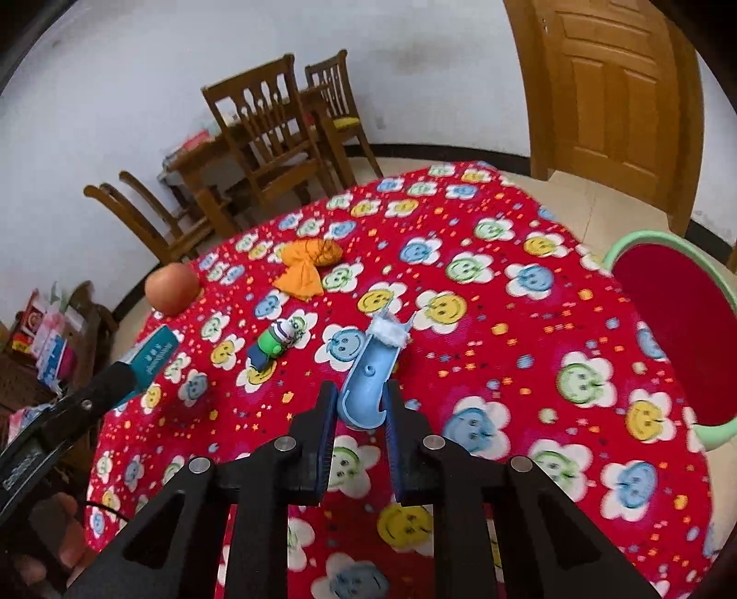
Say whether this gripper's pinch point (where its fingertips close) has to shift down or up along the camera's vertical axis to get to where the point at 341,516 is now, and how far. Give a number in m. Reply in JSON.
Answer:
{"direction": "down", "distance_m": 0.068}

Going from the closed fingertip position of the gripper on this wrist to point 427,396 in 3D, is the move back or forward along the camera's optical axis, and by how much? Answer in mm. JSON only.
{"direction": "forward", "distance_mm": 27}

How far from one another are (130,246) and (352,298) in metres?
2.50

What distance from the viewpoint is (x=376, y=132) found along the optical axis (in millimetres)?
1866

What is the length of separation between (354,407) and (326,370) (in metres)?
0.08

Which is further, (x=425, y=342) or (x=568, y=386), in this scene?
(x=425, y=342)

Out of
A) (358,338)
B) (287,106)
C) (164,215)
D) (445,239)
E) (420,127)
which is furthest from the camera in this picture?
(420,127)

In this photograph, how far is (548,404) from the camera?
4.95 inches

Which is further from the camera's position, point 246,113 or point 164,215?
point 164,215

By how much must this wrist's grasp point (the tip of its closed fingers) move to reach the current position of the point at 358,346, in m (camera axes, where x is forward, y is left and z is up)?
(0.067, 0.004, 0.015)

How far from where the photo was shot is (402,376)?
169 mm

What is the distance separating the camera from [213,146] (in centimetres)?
86.8

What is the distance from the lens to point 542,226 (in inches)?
8.47

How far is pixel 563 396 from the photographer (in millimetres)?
124

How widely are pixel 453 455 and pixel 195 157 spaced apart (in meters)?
1.22

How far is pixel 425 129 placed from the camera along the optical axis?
5.122ft

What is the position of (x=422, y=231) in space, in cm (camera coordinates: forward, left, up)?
(26.2, -5.8, 8.1)

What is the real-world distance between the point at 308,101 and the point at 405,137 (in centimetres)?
91.5

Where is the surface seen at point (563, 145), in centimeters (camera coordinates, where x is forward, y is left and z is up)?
(110.6, -115.3, 97.2)

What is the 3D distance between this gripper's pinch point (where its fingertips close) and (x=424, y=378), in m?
0.05

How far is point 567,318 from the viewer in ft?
0.50

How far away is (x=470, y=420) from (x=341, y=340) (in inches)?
4.16

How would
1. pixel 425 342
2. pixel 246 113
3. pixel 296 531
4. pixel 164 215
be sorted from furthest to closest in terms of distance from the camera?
pixel 164 215, pixel 246 113, pixel 425 342, pixel 296 531

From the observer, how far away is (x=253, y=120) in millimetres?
860

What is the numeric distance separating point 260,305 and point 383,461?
0.19 metres

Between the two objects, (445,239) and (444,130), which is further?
(444,130)

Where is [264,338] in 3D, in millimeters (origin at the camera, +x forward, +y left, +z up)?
(209, 75, -18)
